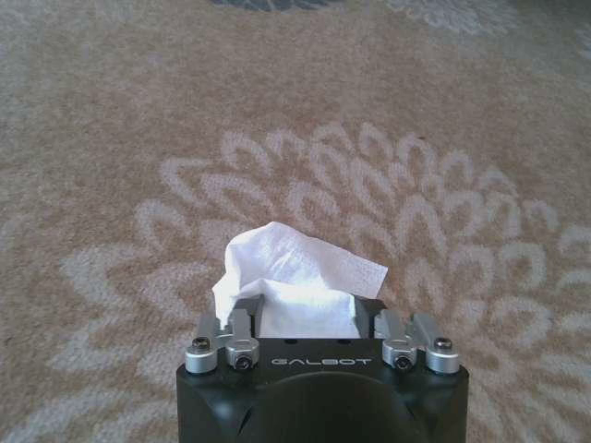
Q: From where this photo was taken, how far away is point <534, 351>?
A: 25.9 cm from the camera.
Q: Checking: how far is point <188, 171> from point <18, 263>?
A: They're about 13.5 cm apart.
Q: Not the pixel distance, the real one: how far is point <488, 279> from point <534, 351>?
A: That's roughly 5.9 cm.
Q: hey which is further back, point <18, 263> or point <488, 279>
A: Point <488, 279>, I'd say.
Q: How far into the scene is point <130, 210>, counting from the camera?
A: About 27.1 cm.
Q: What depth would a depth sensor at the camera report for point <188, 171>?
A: 30.3 cm, roughly.
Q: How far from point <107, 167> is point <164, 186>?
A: 5.0 cm or so.
